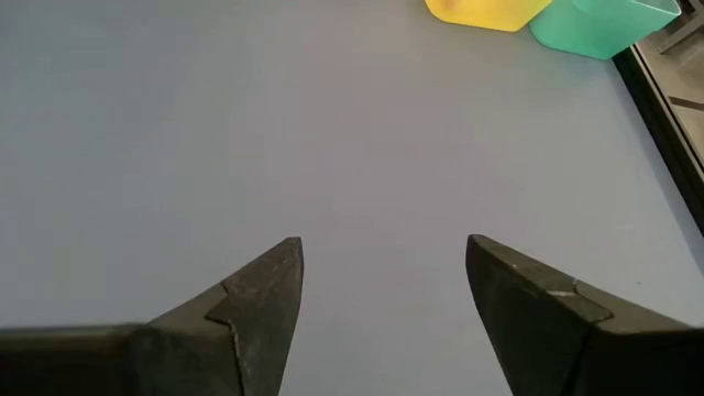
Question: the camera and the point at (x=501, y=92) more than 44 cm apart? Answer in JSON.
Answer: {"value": false}

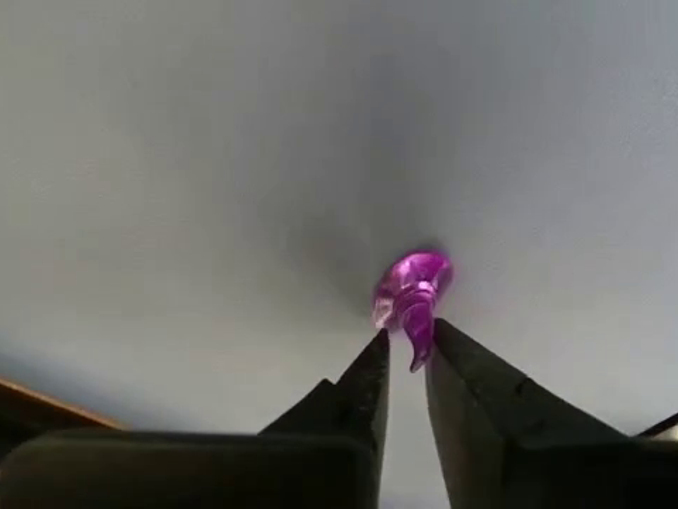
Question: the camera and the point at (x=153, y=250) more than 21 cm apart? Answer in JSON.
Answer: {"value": false}

